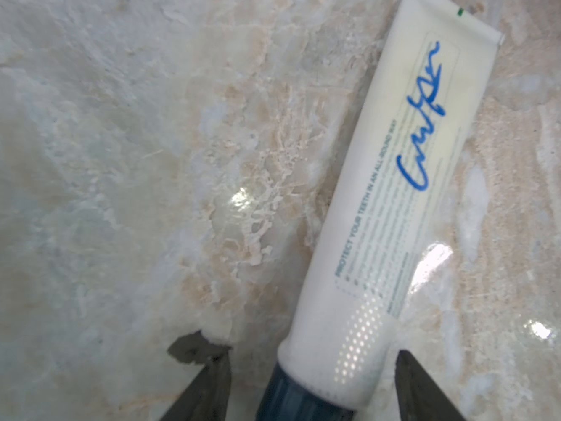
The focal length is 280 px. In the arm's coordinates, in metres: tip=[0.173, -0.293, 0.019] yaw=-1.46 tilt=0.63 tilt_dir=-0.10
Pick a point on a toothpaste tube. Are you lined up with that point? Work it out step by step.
Toothpaste tube: pixel (392, 189)
Spot straight below the gripper: (316, 357)
Offset right in the picture ≈ 0.025 m
Offset up in the picture ≈ 0.053 m
Picture right, in the arm's axes = (cos(yaw), sin(yaw)) = (cos(-1.46), sin(-1.46)) = (0.111, -0.994)
Picture up, in the arm's axes = (-sin(yaw), cos(yaw)) = (0.994, 0.111)
Move = offset right × picture right + offset up × picture up = 0.025 × (0.111, -0.994) + 0.053 × (0.994, 0.111) = (0.055, -0.019) m
New position = tip + move = (0.173, -0.293) + (0.055, -0.019) = (0.228, -0.312) m
Length of the move = √(0.055² + (-0.019)²) = 0.058 m
Lined up (within 0.02 m)? 0.058 ≥ 0.02, so no
